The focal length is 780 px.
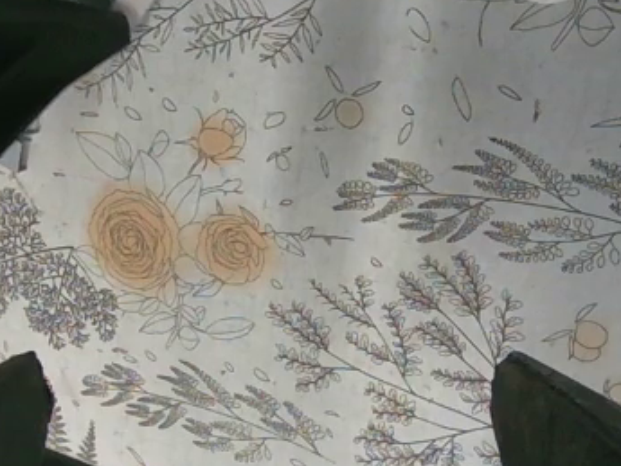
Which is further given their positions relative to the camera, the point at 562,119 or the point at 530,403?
the point at 562,119

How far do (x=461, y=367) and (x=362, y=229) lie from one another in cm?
5.5

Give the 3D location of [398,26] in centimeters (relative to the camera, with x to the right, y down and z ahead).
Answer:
(2.6, -6.1, 23.4)

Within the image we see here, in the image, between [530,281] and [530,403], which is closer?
[530,403]

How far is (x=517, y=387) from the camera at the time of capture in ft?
0.44

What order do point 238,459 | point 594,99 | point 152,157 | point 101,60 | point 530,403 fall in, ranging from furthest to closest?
point 238,459 > point 152,157 > point 101,60 > point 594,99 > point 530,403

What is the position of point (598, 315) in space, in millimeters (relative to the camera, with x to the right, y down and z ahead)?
(85, 25, 234)

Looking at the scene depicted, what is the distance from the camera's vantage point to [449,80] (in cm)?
23.3

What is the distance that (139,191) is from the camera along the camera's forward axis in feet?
0.93

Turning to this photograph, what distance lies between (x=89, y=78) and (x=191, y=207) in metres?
0.06

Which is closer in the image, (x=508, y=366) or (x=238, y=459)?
(x=508, y=366)

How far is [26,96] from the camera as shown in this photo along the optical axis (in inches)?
9.10

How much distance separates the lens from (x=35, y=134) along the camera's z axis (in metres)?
0.29

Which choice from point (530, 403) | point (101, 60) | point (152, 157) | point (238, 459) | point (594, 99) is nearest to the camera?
point (530, 403)

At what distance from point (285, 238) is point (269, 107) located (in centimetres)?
4.4

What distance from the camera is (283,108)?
0.833ft

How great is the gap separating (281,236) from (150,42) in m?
0.08

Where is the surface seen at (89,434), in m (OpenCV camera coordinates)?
(-0.095, 0.086, 0.325)

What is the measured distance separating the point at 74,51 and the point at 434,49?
10.7 cm

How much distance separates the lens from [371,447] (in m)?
0.28

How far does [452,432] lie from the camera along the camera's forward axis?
10.30 inches

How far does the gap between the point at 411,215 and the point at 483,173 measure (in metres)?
0.03

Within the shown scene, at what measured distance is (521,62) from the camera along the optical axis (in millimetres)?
224
